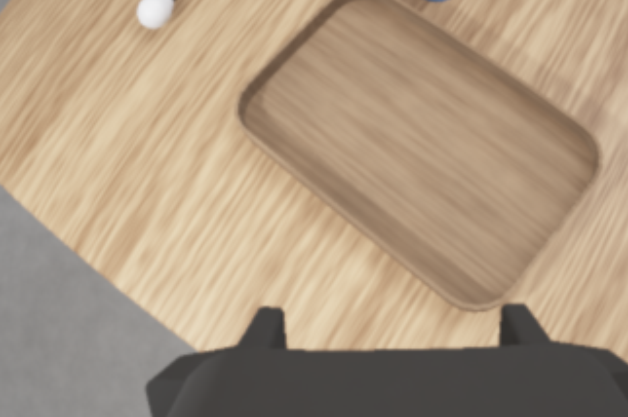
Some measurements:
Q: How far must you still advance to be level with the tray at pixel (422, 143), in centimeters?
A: Around 27.2 cm to go.
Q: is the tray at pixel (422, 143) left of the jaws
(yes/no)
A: No.
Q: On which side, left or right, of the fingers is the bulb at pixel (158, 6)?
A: left
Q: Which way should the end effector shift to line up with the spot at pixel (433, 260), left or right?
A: Right!
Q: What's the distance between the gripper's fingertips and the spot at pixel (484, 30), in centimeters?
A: 34.9 cm from the fingertips.
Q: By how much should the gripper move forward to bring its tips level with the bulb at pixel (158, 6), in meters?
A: Around 0.338 m to go.
